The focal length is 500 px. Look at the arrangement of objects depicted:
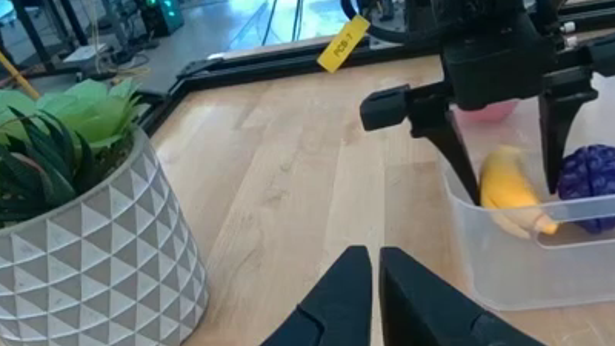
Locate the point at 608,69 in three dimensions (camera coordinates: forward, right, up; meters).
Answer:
(0.294, 0.183, 0.063)

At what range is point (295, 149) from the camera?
53.8 centimetres

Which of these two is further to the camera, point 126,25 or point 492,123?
point 126,25

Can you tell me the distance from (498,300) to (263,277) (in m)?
0.17

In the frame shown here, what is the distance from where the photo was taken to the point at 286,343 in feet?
0.21

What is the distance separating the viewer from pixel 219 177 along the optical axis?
52.4 centimetres

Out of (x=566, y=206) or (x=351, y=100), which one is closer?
(x=566, y=206)

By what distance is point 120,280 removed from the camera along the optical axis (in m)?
0.29

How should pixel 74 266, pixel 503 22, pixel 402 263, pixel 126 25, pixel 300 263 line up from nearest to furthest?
pixel 402 263 < pixel 74 266 < pixel 503 22 < pixel 300 263 < pixel 126 25

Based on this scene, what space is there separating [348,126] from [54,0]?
425.1 centimetres

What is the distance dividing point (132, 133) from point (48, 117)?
0.06m

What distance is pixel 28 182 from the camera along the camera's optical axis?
0.26m

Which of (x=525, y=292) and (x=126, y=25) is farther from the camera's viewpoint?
(x=126, y=25)

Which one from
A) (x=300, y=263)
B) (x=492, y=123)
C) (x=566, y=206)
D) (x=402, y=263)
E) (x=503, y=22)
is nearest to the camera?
(x=402, y=263)

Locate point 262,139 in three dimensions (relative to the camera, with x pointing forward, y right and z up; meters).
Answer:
(0.580, -0.051, 0.039)

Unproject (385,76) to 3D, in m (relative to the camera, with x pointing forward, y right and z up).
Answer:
(0.663, 0.104, 0.129)

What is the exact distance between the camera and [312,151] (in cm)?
52.7

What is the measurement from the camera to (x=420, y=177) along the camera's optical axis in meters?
0.44

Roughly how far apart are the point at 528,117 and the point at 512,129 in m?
0.02

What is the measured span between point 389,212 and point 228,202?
159 millimetres

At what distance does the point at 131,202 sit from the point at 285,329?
9.40 inches

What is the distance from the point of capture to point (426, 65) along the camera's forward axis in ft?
2.20

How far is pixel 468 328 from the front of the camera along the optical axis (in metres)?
0.07
